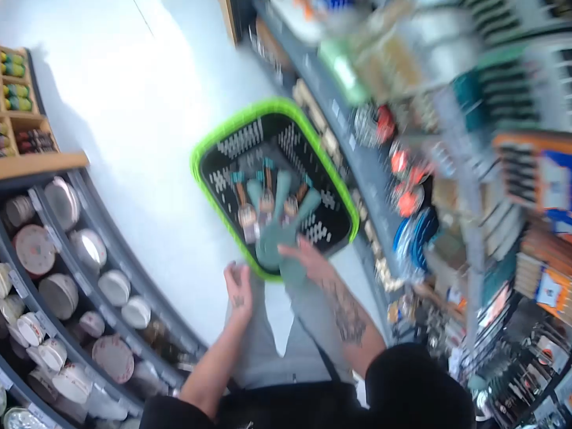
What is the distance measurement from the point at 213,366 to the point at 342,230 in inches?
22.13

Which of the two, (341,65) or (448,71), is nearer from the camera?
(448,71)

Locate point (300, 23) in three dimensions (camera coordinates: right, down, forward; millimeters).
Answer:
(64, -595, 591)

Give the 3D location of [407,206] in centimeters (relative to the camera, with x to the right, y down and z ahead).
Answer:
(39.7, -2.5, 72.1)

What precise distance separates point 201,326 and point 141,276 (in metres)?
0.445

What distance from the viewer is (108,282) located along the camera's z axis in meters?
0.860

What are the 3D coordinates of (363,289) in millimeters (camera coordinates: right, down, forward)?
(448, 426, 1295)

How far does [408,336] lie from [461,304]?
2.875 feet

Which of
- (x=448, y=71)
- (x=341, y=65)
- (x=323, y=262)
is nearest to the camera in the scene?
(x=448, y=71)

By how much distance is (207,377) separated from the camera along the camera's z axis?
0.383 meters

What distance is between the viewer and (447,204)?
0.660 m

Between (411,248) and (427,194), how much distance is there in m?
0.221

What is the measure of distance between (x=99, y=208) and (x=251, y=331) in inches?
37.67

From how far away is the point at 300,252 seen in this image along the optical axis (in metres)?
0.587

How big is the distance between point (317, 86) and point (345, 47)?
0.548 feet

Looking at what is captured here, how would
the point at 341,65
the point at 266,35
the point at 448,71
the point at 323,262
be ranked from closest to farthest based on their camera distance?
the point at 448,71, the point at 323,262, the point at 341,65, the point at 266,35

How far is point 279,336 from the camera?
3.638 feet

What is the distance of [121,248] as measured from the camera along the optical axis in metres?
1.006

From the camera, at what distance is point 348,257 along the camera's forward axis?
122.3cm

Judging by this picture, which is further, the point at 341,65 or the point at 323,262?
the point at 341,65

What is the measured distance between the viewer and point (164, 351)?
997mm

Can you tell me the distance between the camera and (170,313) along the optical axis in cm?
110.5
